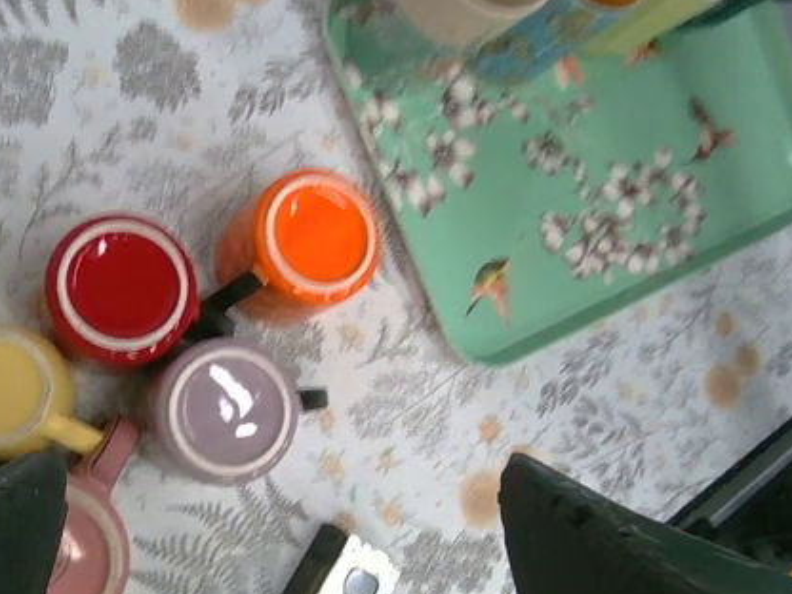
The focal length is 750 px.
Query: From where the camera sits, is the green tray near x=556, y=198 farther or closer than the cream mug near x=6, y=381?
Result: Farther
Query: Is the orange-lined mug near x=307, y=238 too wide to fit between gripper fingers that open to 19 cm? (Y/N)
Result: N
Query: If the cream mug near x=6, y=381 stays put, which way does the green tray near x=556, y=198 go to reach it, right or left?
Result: Left
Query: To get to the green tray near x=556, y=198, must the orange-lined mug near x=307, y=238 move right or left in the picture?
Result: Right
